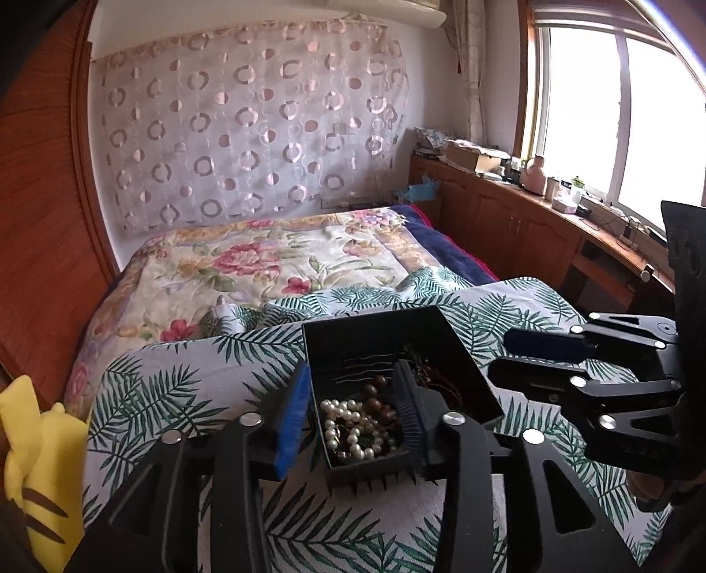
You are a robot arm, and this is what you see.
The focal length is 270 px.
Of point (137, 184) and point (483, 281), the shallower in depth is point (483, 281).
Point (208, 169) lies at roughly 152.2 cm from the camera.
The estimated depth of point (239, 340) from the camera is 28.2 cm.
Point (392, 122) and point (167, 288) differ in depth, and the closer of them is point (167, 288).
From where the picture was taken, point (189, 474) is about 5.2 cm away.
